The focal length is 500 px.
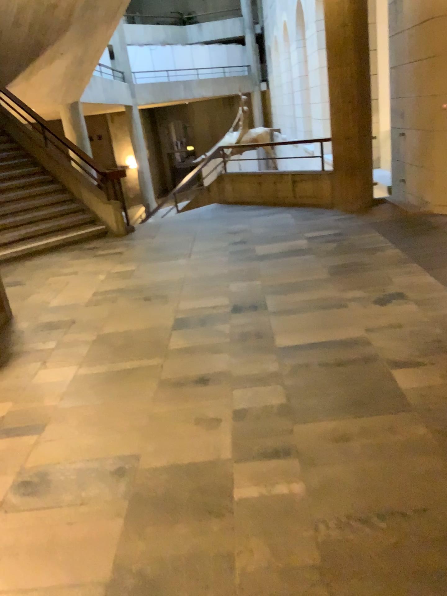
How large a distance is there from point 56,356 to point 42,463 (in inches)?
51.6

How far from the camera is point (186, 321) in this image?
3936 mm

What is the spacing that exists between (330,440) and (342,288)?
1.97 meters

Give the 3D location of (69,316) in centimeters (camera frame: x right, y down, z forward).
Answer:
(-136, 22, 443)

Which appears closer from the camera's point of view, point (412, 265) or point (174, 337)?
point (174, 337)

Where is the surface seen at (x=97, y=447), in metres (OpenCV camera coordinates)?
(-0.63, 0.79, 2.53)

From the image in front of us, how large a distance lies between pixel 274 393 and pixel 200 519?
940 mm

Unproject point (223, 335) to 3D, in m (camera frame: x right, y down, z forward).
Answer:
(0.01, 0.32, 3.60)

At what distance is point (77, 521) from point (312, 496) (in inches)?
38.5

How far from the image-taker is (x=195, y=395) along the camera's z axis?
9.44ft

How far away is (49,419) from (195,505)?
1.20 metres

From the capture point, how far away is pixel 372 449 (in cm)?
221

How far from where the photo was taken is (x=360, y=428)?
2.37 m

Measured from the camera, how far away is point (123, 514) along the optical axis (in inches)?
81.3

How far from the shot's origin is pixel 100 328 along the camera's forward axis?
409 centimetres

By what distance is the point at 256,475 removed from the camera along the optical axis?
2174 mm

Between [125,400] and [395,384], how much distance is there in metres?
1.53

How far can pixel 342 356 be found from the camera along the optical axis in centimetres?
305

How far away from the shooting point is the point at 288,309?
385 centimetres

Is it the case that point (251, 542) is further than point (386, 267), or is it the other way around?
point (386, 267)

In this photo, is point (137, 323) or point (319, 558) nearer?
point (319, 558)

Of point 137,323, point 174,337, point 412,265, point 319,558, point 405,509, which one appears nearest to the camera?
point 319,558

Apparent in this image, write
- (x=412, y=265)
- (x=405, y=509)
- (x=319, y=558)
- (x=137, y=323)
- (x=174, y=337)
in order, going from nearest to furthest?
(x=319, y=558), (x=405, y=509), (x=174, y=337), (x=137, y=323), (x=412, y=265)
